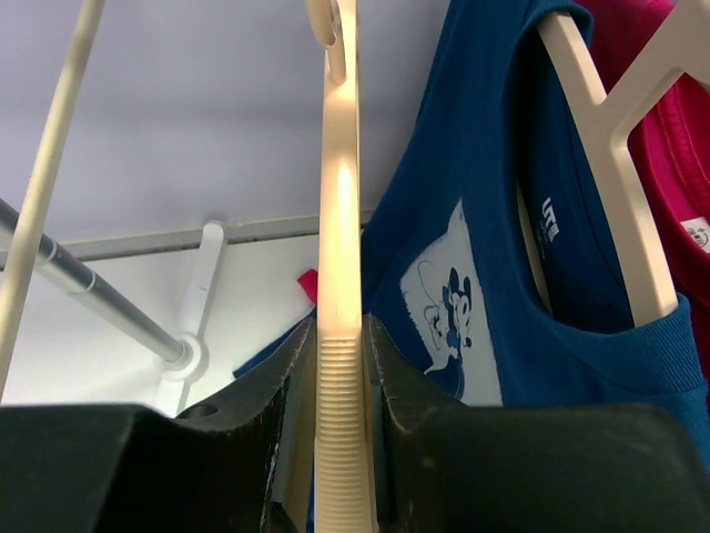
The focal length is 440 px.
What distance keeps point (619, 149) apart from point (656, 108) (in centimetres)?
12.0

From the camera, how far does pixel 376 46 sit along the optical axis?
1.332ft

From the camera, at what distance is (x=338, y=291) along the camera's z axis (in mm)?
143

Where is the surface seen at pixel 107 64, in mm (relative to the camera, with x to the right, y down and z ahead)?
(-219, -179, 379)

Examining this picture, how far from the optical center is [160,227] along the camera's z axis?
23.69 inches

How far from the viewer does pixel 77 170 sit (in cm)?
48.4

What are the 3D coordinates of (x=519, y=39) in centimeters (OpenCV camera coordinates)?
(7.4, -10.5, 19.8)

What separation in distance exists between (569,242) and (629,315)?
0.162 feet

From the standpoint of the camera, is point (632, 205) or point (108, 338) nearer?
point (632, 205)

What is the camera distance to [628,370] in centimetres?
15.9

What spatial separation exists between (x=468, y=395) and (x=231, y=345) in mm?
300

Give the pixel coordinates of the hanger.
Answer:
(338, 255)

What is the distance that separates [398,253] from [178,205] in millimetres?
295

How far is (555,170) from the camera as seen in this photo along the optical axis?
0.694 feet

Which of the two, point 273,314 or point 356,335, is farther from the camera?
point 273,314

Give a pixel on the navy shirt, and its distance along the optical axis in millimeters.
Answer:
(488,223), 279 millimeters

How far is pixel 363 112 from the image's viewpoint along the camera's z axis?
48.3 centimetres

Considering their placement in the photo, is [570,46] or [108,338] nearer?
[570,46]

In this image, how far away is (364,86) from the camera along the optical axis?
44.8 centimetres
